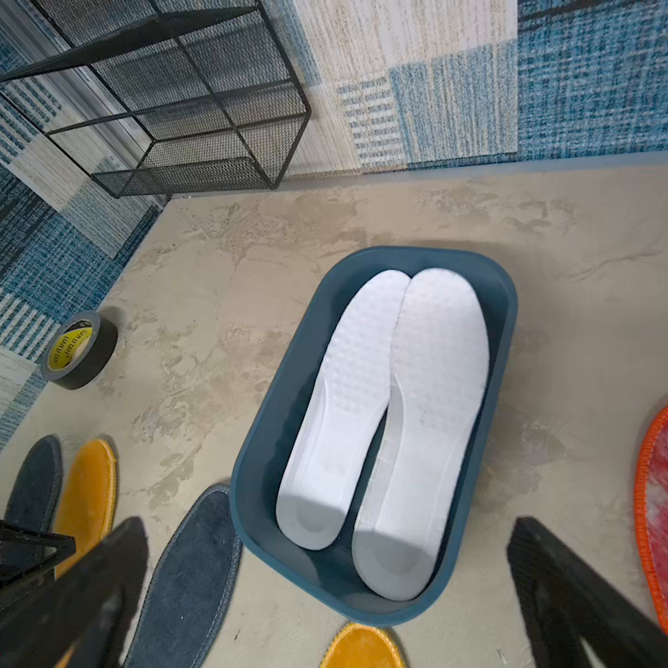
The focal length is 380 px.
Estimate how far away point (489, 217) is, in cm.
38.9
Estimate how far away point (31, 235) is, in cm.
59.2
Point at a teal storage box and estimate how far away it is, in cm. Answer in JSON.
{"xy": [260, 479], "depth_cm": 29.7}
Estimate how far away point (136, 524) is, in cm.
9.2
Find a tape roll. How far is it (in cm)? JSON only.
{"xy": [77, 352], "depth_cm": 53.2}
